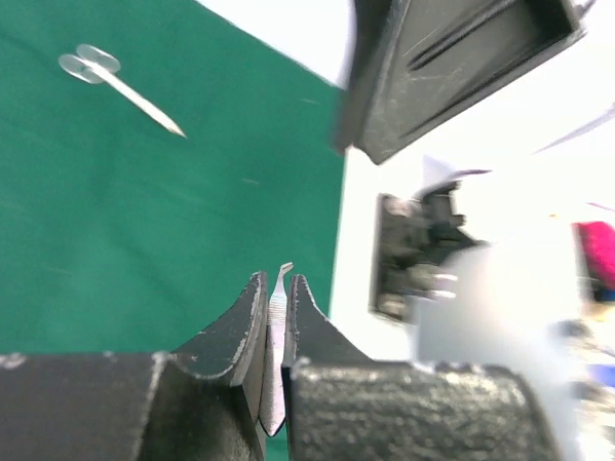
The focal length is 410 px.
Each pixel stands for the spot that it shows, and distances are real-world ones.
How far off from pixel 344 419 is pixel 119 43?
554 millimetres

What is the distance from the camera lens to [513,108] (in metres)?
0.727

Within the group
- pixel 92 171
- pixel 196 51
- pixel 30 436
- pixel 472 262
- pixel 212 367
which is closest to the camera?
pixel 30 436

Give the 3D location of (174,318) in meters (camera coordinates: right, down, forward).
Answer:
(-0.131, 0.087, 0.391)

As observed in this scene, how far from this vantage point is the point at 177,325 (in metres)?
0.390

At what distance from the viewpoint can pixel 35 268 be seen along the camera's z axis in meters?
0.341

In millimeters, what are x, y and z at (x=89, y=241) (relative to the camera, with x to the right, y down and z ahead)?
(-205, 11, 373)

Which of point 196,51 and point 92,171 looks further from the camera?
point 196,51

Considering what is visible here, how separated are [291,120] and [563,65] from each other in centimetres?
45.0

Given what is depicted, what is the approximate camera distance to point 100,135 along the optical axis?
419 millimetres

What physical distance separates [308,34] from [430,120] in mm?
559

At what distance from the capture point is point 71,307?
344mm

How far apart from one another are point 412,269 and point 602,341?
26.26 inches

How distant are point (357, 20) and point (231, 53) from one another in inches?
16.09

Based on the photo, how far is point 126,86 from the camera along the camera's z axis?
459 millimetres

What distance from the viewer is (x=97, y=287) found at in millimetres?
362

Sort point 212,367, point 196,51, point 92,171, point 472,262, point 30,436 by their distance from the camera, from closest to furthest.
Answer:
1. point 30,436
2. point 212,367
3. point 92,171
4. point 196,51
5. point 472,262

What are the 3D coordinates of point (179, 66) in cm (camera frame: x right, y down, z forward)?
(-16.5, -21.1, 51.5)

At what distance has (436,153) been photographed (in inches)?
31.27

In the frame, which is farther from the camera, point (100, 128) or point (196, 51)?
point (196, 51)

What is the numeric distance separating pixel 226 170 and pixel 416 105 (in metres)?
0.367

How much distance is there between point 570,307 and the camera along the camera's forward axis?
34.29 inches

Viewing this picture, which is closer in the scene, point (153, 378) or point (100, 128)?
point (153, 378)
